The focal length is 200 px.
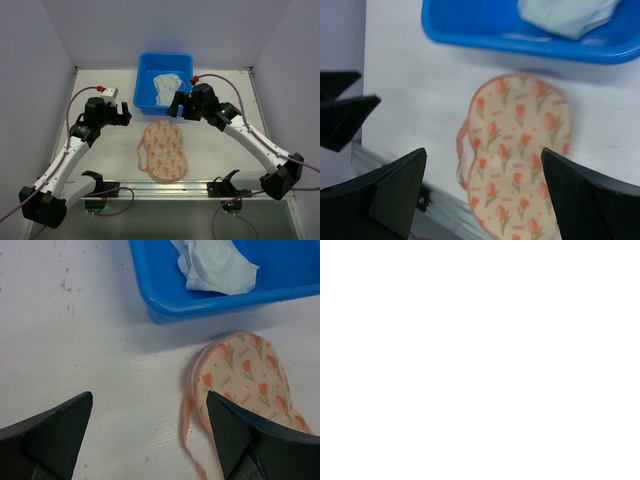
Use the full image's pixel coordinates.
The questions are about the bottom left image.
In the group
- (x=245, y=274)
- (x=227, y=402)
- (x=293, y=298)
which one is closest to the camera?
(x=227, y=402)

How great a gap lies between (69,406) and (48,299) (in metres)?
0.286

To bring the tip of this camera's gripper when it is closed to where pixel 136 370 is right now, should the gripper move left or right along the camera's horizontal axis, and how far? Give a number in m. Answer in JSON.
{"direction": "left", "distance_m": 0.037}

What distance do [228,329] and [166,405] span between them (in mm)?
190

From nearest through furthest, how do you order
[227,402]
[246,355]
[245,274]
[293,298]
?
1. [227,402]
2. [293,298]
3. [246,355]
4. [245,274]

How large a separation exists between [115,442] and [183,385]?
0.472 feet

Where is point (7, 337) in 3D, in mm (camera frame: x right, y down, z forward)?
(-242, -38, 300)

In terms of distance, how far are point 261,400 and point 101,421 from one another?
0.269 metres

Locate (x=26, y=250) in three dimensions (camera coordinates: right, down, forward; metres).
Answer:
(-0.233, -0.190, 0.330)

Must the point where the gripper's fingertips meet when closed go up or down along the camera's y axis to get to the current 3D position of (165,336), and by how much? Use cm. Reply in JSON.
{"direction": "up", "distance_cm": 6.9}

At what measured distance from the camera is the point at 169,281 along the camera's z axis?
0.372m

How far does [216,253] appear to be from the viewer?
0.372 meters

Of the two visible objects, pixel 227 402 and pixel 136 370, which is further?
pixel 136 370

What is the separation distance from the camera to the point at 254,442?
0.256 feet

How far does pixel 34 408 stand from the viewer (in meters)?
0.290

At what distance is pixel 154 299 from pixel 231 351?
16.6 centimetres

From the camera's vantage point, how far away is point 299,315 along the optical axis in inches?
16.74

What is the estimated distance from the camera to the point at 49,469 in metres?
0.089

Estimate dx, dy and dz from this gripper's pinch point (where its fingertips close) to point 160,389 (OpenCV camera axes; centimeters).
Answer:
(0.3, 2.3, 18.6)

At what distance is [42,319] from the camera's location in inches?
12.40

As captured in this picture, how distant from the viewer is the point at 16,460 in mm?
68

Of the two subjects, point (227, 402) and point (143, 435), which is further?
point (143, 435)

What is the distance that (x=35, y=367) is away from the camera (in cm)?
30.0

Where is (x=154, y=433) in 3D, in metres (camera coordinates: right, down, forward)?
(-0.014, 0.119, 0.320)

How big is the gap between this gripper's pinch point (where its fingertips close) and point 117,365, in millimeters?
192

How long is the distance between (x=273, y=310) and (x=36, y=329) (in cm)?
45.5

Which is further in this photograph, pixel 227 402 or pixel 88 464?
pixel 88 464
